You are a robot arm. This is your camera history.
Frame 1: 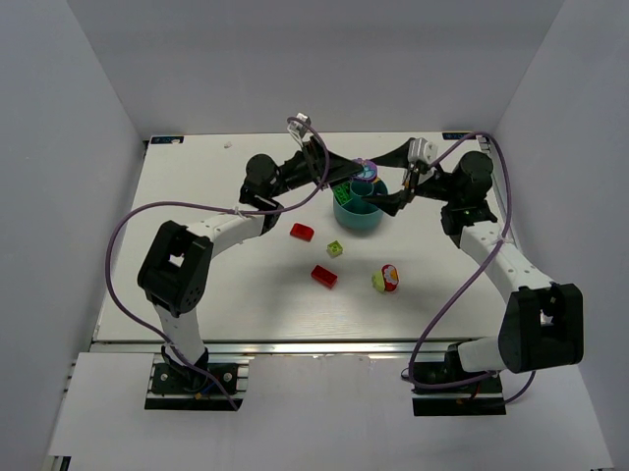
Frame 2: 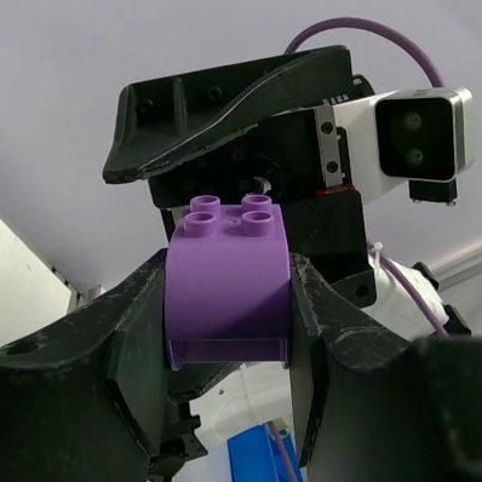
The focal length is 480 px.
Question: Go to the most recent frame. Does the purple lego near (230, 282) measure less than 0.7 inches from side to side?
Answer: no

